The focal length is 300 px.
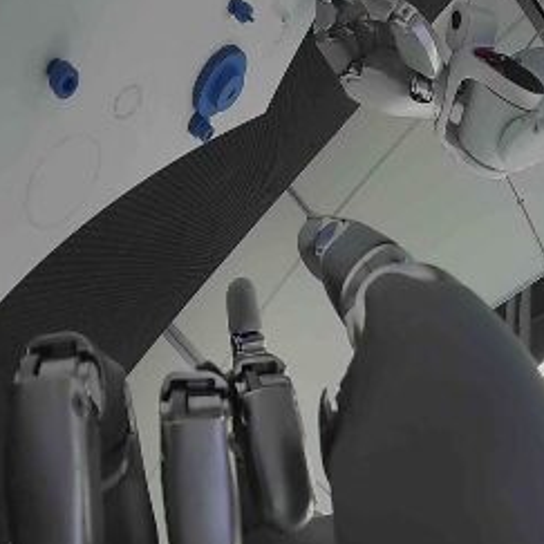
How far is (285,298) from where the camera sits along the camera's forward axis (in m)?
1.075

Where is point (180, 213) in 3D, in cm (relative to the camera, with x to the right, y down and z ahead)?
(-12.5, -6.5, 40.9)

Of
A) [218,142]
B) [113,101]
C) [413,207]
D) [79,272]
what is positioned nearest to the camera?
[113,101]

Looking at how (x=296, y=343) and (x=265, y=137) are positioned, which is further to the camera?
(x=296, y=343)

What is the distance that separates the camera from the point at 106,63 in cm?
15.6

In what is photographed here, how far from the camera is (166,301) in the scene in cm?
58.9

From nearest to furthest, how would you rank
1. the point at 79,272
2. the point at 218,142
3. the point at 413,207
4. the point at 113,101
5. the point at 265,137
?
the point at 113,101 → the point at 79,272 → the point at 218,142 → the point at 265,137 → the point at 413,207

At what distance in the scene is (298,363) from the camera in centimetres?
110.6

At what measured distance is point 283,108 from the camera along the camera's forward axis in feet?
1.521

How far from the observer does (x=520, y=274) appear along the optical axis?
1.007 m

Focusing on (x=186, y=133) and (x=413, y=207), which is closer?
(x=186, y=133)

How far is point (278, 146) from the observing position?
57.7 centimetres

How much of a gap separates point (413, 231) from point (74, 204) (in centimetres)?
107.1

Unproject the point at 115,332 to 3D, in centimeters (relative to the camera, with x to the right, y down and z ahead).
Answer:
(-24.4, 6.5, 43.8)

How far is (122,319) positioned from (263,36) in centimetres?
35.9

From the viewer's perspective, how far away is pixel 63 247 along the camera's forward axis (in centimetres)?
23.0

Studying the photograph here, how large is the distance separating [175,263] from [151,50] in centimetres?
36.0

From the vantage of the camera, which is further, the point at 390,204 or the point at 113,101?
the point at 390,204

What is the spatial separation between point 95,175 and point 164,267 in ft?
0.904

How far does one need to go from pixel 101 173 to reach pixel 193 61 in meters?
0.096

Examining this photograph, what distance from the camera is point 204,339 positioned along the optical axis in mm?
1106

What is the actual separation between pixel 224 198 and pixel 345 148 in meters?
0.629

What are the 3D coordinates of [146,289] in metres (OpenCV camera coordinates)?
(-0.197, 0.017, 0.462)
